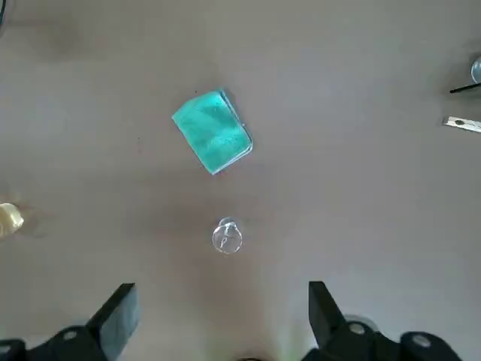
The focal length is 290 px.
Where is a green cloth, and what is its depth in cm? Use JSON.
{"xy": [207, 120], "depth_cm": 58.2}
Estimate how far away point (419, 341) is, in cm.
9.0
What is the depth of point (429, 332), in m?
0.666
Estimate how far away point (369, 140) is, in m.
0.588
